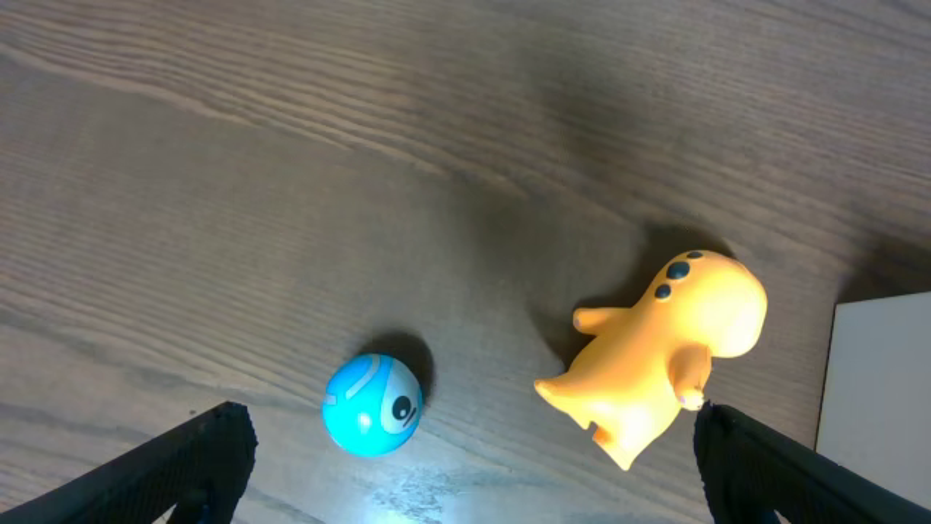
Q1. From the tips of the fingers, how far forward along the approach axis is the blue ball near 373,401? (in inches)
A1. 5.1 in.

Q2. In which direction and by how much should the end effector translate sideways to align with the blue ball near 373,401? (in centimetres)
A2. Left 5.3 cm.

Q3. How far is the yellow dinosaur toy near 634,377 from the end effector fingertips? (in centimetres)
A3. 18.9 cm.

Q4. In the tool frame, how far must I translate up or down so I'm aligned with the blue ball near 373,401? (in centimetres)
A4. Down 11.2 cm.

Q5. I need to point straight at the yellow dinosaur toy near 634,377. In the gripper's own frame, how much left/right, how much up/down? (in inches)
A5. Right 3.6 in, down 3.8 in.

